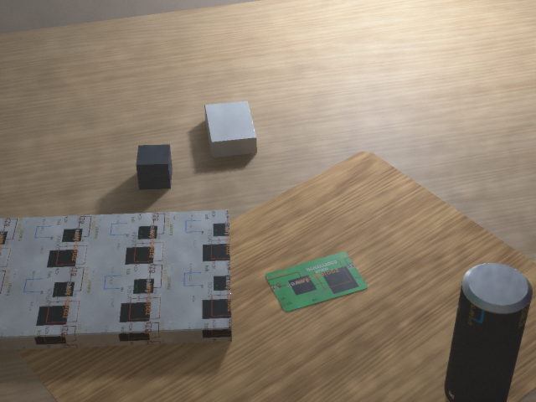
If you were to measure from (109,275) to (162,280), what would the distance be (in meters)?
0.051

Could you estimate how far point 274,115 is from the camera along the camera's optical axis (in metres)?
1.133

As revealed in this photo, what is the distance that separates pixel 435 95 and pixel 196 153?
0.303m

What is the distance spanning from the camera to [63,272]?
913 mm

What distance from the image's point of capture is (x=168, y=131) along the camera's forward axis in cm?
111.2

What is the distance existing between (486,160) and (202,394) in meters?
0.437

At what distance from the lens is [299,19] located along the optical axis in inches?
51.26

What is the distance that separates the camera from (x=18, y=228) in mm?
961

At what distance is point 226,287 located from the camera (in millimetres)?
896

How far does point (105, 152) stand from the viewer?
108.2 cm

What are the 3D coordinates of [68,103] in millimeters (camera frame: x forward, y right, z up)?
(1157, -240, 117)

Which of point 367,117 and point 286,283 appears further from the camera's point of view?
point 367,117

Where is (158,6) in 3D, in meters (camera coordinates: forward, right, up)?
(1.311, -0.149, 0.265)

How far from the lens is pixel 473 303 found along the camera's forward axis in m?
0.724

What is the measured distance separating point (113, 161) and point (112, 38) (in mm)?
265

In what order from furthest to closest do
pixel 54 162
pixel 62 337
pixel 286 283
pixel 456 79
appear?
1. pixel 456 79
2. pixel 54 162
3. pixel 286 283
4. pixel 62 337

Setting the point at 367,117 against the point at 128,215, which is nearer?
the point at 128,215
